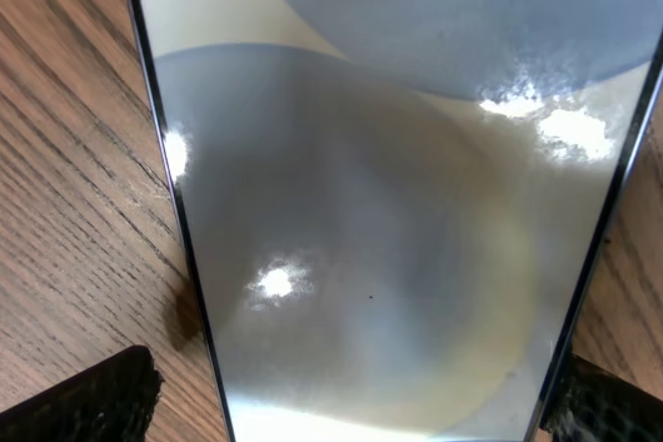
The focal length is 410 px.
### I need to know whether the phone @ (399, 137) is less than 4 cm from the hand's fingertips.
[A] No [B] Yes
A

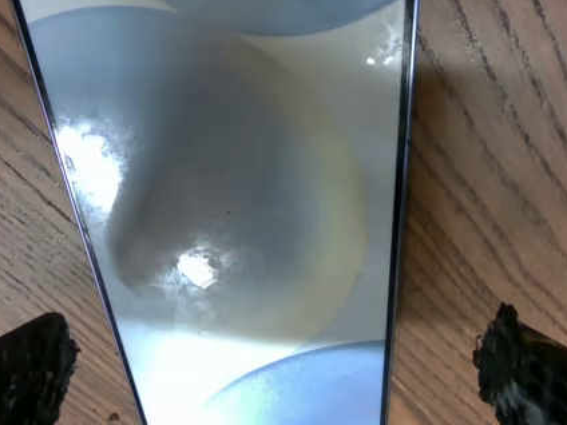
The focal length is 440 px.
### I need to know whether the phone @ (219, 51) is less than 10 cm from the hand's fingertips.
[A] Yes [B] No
A

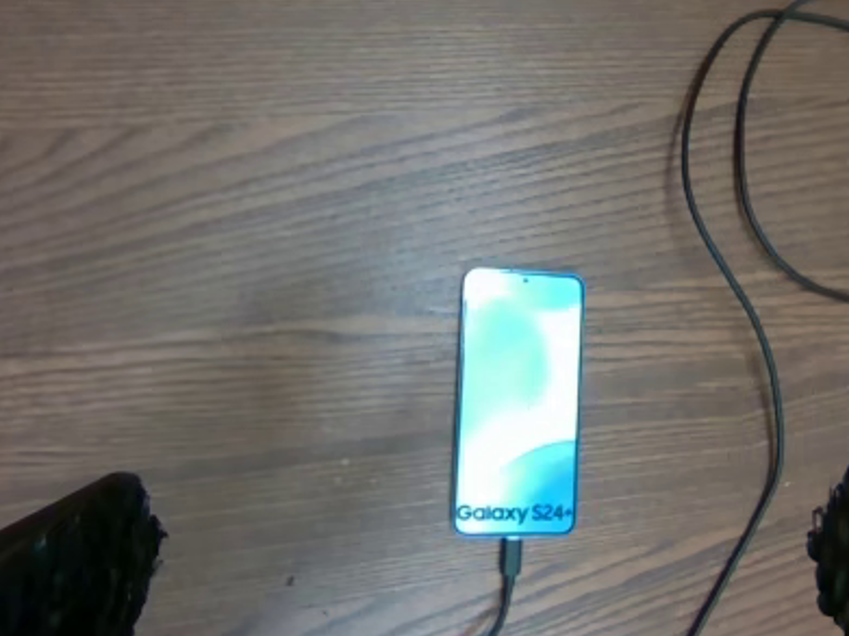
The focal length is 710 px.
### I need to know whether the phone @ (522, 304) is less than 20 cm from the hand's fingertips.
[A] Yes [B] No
B

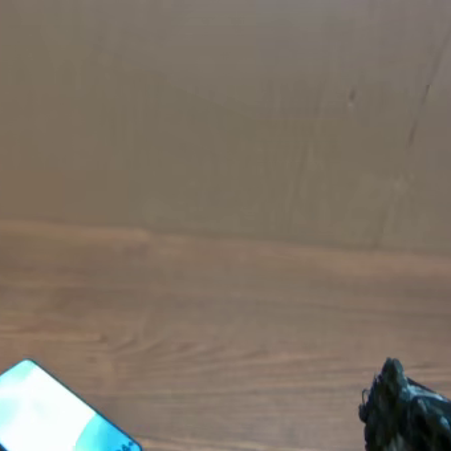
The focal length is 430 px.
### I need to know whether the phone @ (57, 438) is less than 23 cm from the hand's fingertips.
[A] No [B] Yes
A

